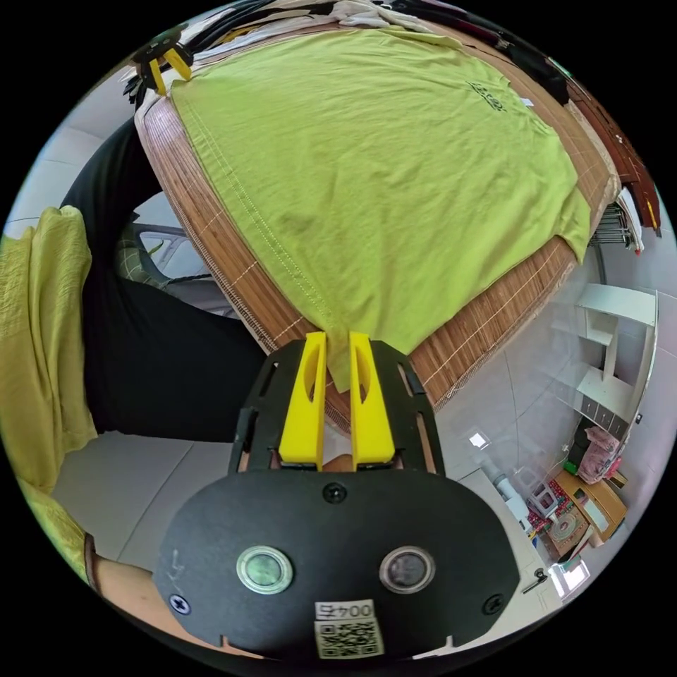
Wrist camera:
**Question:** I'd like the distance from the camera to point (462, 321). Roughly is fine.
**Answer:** 23 cm

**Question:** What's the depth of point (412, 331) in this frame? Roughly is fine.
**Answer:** 21 cm

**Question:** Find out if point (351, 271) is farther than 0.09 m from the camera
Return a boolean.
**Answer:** True

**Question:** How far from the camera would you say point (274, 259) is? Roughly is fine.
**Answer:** 19 cm

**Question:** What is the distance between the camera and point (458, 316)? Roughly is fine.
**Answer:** 23 cm

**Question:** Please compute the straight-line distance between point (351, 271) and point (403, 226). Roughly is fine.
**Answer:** 9 cm

